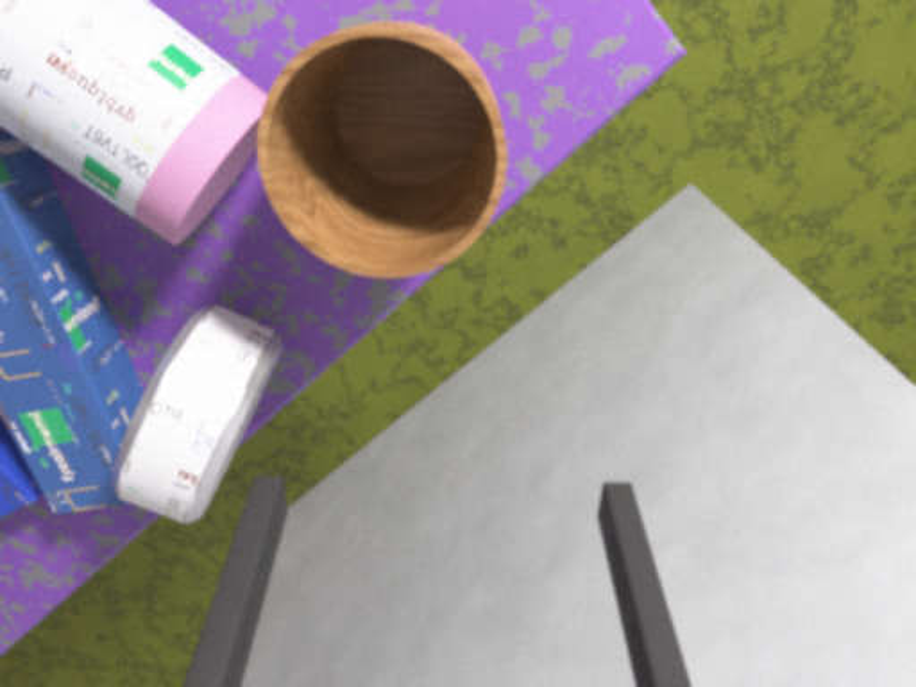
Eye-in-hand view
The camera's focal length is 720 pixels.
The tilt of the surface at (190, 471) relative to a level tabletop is 8°.
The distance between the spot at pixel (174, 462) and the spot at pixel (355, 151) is 0.135 m.
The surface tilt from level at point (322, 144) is 86°.
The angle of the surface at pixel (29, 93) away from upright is 81°.
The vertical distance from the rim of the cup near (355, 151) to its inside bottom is 0.084 m.
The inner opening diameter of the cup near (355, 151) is 0.064 m.
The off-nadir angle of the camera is 26°.
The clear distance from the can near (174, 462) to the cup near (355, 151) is 0.064 m.
